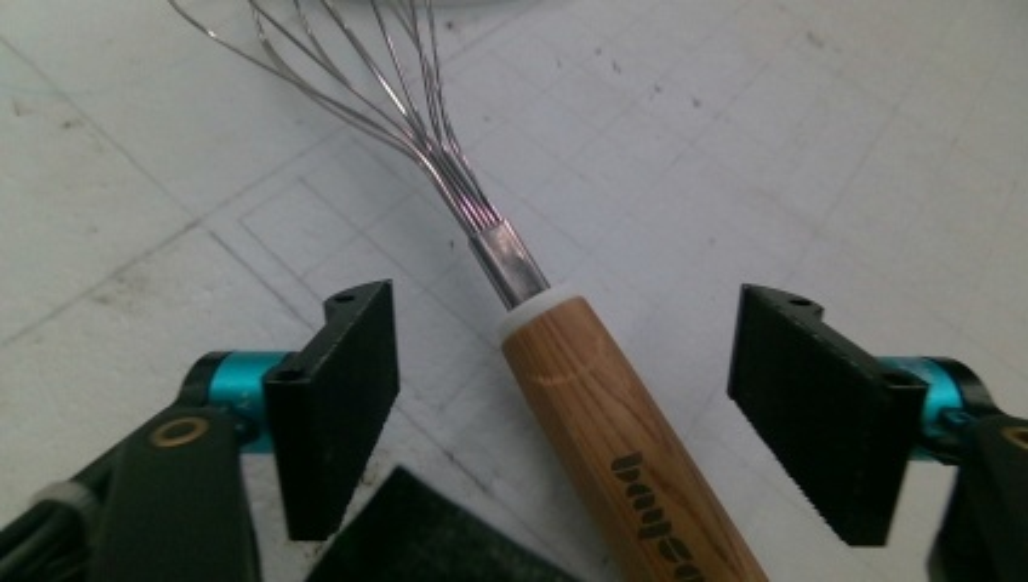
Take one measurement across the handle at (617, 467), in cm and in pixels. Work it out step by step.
Physical size ~ 2.3 cm
Edge pixels: (578, 493), (674, 432)
Apparent size = sqrt((674 - 578)**2 + (493 - 432)**2) = 114 px
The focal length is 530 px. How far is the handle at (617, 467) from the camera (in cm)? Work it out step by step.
Depth = focal length * physical size / apparent size = 530 * 2.3 / 114 = 10.7 cm
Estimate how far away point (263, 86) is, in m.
0.158
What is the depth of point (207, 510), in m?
0.049
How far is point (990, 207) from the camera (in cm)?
18.2
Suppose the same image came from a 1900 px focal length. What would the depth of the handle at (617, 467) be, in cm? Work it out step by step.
Depth = focal length * physical size / apparent size = 1900 * 2.3 / 114 = 38.3 cm
